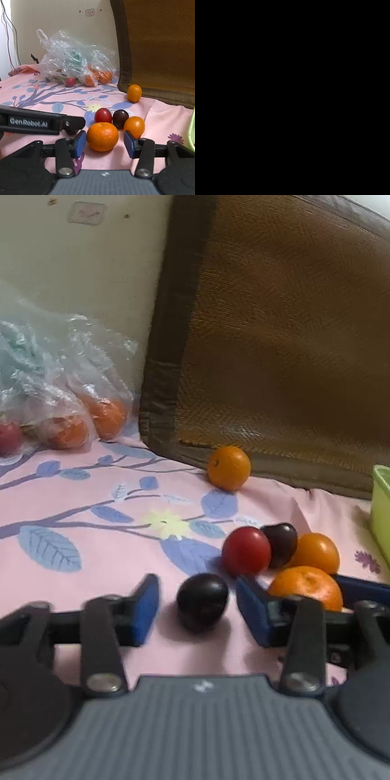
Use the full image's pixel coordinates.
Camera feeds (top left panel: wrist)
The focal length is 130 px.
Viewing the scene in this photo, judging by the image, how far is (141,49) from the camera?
1.011ft

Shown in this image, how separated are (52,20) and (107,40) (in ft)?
0.812

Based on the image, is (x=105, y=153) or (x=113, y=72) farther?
(x=113, y=72)

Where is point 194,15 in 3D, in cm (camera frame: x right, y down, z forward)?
(21.0, -18.5, 19.1)

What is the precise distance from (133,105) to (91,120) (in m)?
0.089

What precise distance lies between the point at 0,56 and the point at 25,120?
2.414ft

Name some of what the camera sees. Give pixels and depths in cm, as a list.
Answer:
- brown cushion (183, 41): 23.5 cm
- dark plum (120, 118): 18.5 cm
- lone orange (134, 92): 25.6 cm
- green basket (194, 110): 13.0 cm
- small orange (134, 126): 16.6 cm
- red plum (103, 115): 19.2 cm

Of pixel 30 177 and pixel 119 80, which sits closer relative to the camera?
pixel 30 177

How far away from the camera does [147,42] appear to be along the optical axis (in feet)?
0.948

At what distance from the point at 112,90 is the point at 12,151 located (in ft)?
0.825

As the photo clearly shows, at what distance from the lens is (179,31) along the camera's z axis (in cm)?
23.1

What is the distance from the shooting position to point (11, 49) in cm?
63.1

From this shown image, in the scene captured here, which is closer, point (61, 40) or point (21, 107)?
point (21, 107)

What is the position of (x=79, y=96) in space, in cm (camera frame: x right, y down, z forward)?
(-4.1, -0.3, 30.5)

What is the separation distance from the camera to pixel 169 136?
16.4 centimetres

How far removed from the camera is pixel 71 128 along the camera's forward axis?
160 mm

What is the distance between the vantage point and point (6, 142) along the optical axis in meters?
0.177

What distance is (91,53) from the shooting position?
369 mm
